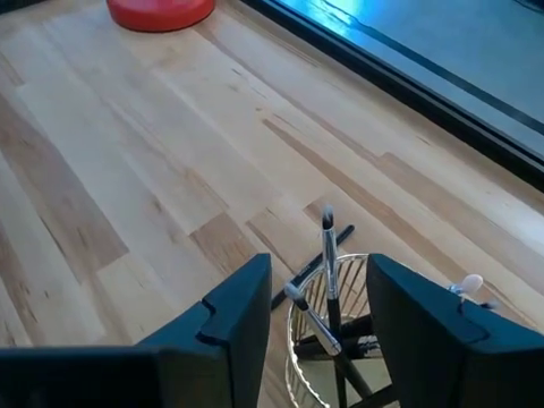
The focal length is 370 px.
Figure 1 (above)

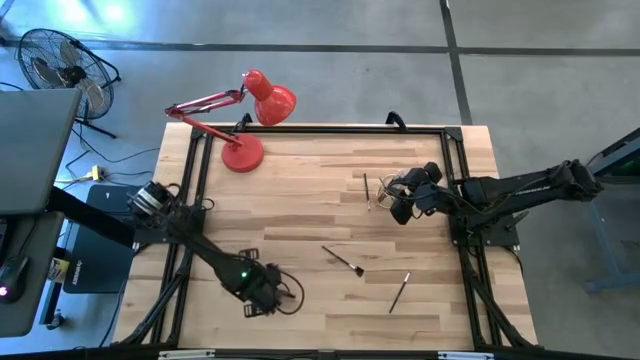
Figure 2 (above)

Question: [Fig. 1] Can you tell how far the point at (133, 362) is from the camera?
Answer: ~1.4 in

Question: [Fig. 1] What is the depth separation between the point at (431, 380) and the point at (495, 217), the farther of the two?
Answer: ~9.9 in

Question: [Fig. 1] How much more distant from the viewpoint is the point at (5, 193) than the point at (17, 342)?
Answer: ~3.0 in

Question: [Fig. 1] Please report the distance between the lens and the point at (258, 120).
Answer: ~15.6 in

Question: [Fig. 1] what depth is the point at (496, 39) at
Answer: ~76.3 in

